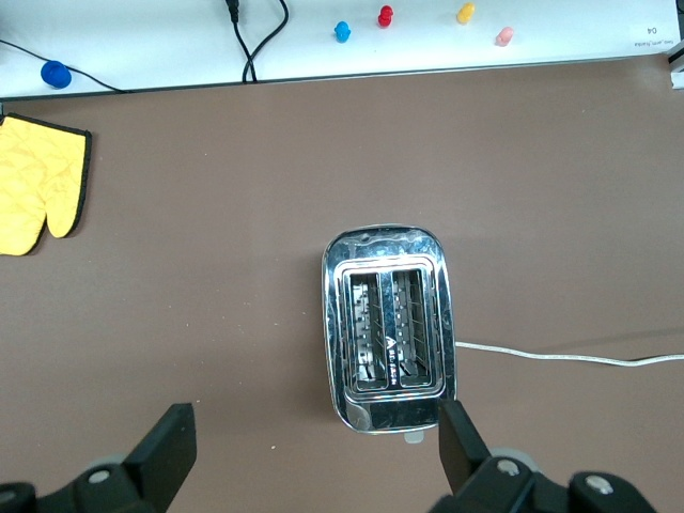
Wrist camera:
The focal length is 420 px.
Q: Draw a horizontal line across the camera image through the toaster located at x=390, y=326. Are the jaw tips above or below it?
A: Below.
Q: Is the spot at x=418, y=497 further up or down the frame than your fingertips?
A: Down.
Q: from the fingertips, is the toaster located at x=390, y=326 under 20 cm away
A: No.
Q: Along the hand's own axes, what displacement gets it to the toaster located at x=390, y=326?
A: 6.8 cm to the right, 5.9 cm down, 32.2 cm forward.
